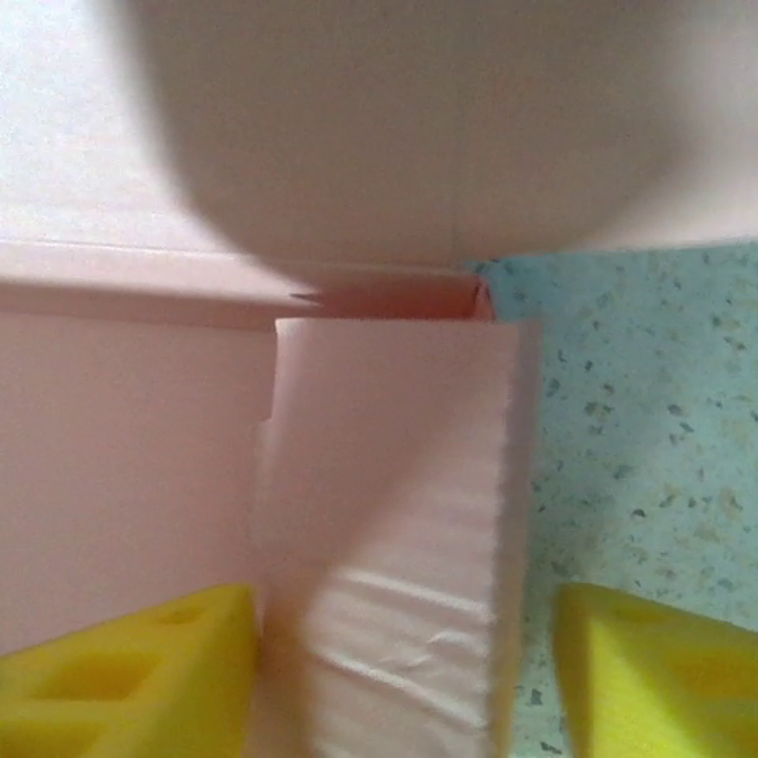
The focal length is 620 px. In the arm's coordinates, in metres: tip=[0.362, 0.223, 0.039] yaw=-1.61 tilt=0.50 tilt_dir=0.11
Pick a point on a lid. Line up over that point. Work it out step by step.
Lid: pixel (337, 130)
Going straight down, the gripper lands at: (403, 615)
Gap right in the picture ≈ -0.013 m
Gap up in the picture ≈ 0.085 m
Picture right, in the arm's axes = (cos(yaw), sin(yaw)) = (cos(-1.61), sin(-1.61)) = (-0.039, -0.999)
Picture up, in the arm's axes = (-sin(yaw), cos(yaw)) = (0.999, -0.039)
Move = gap right * picture right + gap up * picture up = -0.013 * (-0.039, -0.999) + 0.085 * (0.999, -0.039) = (0.085, 0.010) m
Goal = tip + move = (0.362, 0.223) + (0.085, 0.010) = (0.447, 0.233) m
Length of the move = sqrt(0.085^2 + 0.010^2) = 0.086 m
Lined up to begin with (within 0.02 m)? 0.086 >= 0.02, so no
